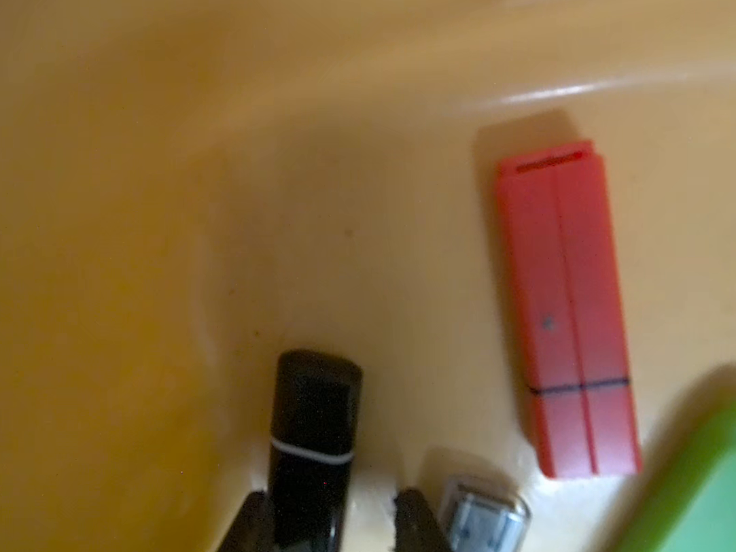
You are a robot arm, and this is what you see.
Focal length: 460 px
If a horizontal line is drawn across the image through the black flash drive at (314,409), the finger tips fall below it.
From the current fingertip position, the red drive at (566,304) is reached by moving 38 millimeters right, 44 millimeters up and 5 millimeters forward.
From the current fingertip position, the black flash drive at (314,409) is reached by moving 7 millimeters left, 20 millimeters up and 6 millimeters forward.
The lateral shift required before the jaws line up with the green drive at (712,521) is 65 millimeters right.
